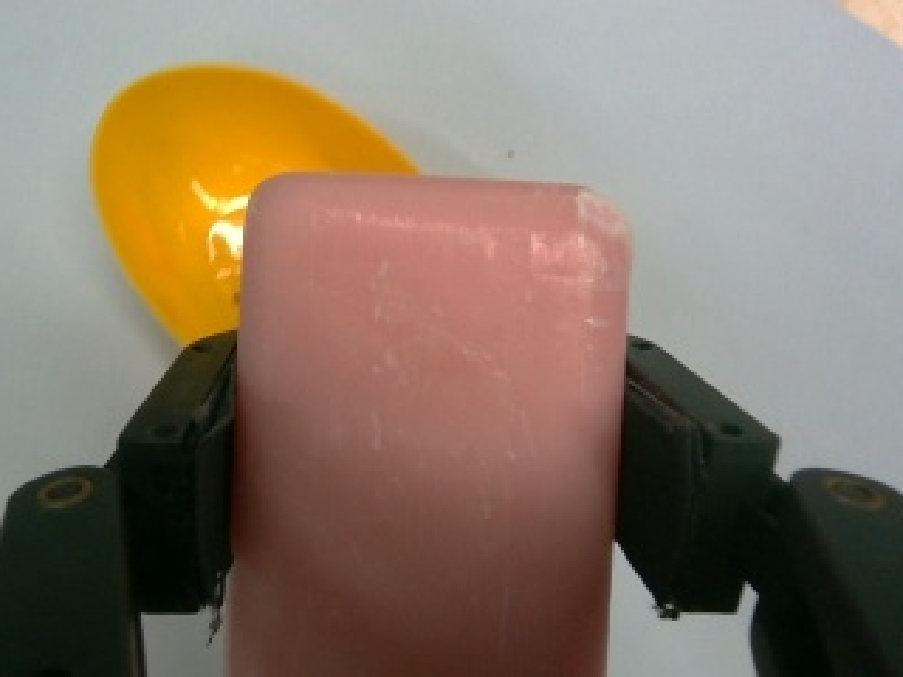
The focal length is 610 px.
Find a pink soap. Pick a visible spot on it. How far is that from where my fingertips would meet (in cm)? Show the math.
Where the fingertips would meet: pixel (411, 385), depth ≈ 11.2 cm
Pink soap: pixel (433, 331), depth ≈ 6.4 cm
Forward = object depth - fingertip depth = 6.4 - 11.2 = -4.8 cm
Right of the fingertips ≈ -0.2 cm
Down from the fingertips ≈ -0.9 cm
Total distance = √(forward² + right² + down²) = √((-4.8)² + (-0.2)² + (-0.9)²) = 4.9 cm
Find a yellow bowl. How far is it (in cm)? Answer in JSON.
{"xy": [207, 128], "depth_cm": 16.9}
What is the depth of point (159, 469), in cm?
6.6
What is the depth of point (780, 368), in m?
0.20
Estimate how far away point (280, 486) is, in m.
0.07
